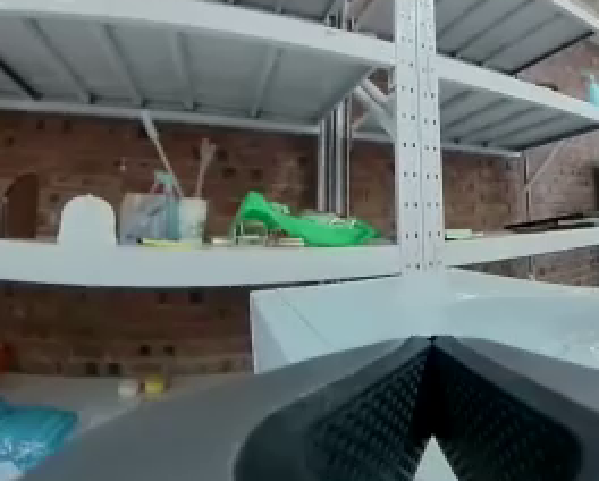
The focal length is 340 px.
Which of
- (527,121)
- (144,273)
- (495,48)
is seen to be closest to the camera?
(144,273)

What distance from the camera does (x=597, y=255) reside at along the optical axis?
169.7 cm

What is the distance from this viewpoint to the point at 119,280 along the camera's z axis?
539 millimetres

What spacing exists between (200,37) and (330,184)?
66.7cm

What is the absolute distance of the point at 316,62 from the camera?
0.717m

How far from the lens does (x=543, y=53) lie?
3.663 ft

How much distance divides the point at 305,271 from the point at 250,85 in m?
0.567

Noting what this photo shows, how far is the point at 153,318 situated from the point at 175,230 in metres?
0.487

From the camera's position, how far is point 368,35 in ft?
4.087

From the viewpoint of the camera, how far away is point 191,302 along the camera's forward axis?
1217mm

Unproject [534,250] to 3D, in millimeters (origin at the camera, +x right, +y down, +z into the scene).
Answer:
(588, 47, 742)

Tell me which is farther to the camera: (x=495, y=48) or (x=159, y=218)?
(x=495, y=48)

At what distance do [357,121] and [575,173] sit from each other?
1570mm

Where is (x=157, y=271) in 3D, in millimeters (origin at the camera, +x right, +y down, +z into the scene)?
(-217, 49, 553)

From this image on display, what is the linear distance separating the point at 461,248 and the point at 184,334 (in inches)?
37.44

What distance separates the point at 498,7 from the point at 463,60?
447 millimetres

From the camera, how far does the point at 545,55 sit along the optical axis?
3.709ft

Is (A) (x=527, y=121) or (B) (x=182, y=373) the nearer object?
(A) (x=527, y=121)

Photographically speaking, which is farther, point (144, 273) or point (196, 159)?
point (196, 159)

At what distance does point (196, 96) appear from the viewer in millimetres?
1013

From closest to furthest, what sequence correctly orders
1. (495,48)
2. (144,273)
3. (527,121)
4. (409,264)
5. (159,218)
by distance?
(144,273)
(409,264)
(159,218)
(527,121)
(495,48)

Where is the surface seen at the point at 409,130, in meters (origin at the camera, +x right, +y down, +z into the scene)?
(0.210, -0.218, 0.630)

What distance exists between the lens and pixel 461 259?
68.3 cm
